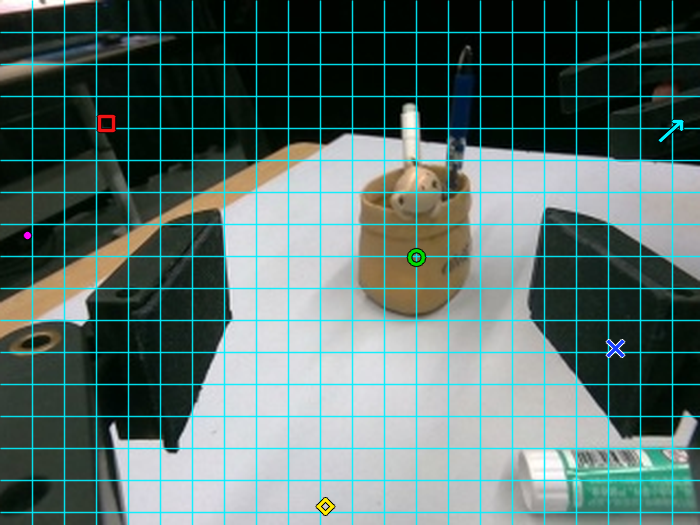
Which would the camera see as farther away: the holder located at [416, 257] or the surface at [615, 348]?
The holder located at [416, 257]
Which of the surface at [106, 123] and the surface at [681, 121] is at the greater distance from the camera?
The surface at [106, 123]
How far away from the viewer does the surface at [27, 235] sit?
Roughly 194.4 centimetres
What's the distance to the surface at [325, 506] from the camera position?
Roughly 21.9 centimetres
